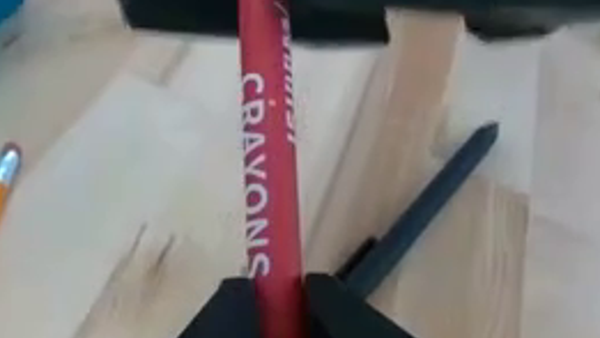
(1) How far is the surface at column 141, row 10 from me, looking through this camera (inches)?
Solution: Around 5.3 inches.
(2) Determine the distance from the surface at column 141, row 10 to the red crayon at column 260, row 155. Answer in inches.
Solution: Around 1.9 inches.
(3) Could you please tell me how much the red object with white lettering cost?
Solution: I'm sorry, but I can't tell its price from the photo.
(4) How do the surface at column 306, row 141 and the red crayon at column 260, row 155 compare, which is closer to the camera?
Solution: The red crayon at column 260, row 155.
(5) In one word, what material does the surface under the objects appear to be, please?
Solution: Wood
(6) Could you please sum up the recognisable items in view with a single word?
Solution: Stationery
